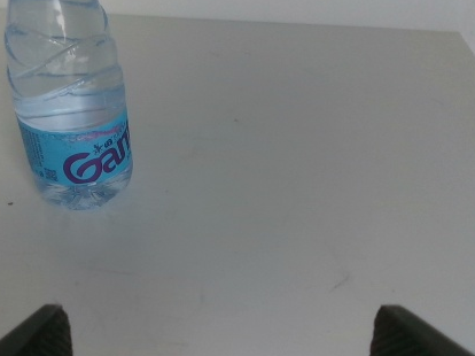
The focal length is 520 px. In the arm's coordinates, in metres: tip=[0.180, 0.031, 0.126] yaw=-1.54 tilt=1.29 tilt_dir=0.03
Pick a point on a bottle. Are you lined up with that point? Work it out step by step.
Bottle: pixel (64, 70)
Going straight down, the gripper lands: below the image
Offset right in the image ~ -0.077 m
Offset up in the image ~ 0.184 m
Image right, in the arm's axes = (cos(yaw), sin(yaw)) = (cos(-1.54), sin(-1.54)) = (0.031, -1.000)
Image up, in the arm's axes = (-sin(yaw), cos(yaw)) = (1.000, 0.031)
Move = offset right * image right + offset up * image up = -0.077 * (0.031, -1.000) + 0.184 * (1.000, 0.031) = (0.182, 0.083) m
New position = tip + move = (0.180, 0.031) + (0.182, 0.083) = (0.362, 0.114) m
Distance to move = sqrt(0.182**2 + 0.083**2) = 0.200 m
Lined up (within 0.02 m)? 0.200 >= 0.02, so no
